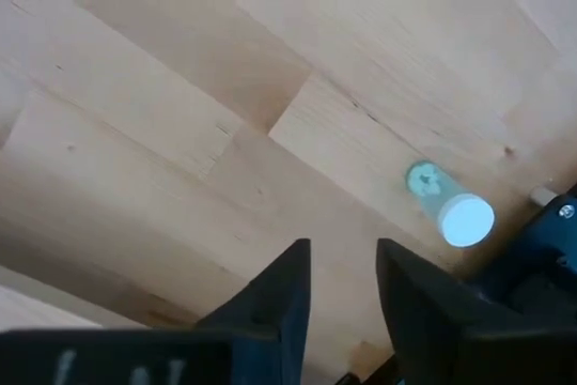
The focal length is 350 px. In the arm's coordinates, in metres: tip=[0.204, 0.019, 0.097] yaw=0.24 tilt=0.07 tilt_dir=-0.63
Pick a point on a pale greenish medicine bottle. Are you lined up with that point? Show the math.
Pale greenish medicine bottle: at (459, 212)
Going straight down, the gripper lands at: (327, 148)
Gap right in the image ≈ 0.060 m
Gap up in the image ≈ -0.016 m
Image right, in the arm's axes = (cos(yaw), sin(yaw)) = (cos(0.24), sin(0.24)) = (0.971, 0.238)
Image up, in the arm's axes = (-sin(yaw), cos(yaw)) = (-0.238, 0.971)
Move = gap right × image right + gap up × image up = 0.060 × (0.971, 0.238) + (-0.016) × (-0.238, 0.971) = (0.062, -0.001) m
Goal = tip + move = (0.204, 0.019) + (0.062, -0.001) = (0.266, 0.018) m
Length of the move = √(0.062² + (-0.001)²) = 0.062 m
Lined up (within 0.02 m)? 0.062 ≥ 0.02, so no
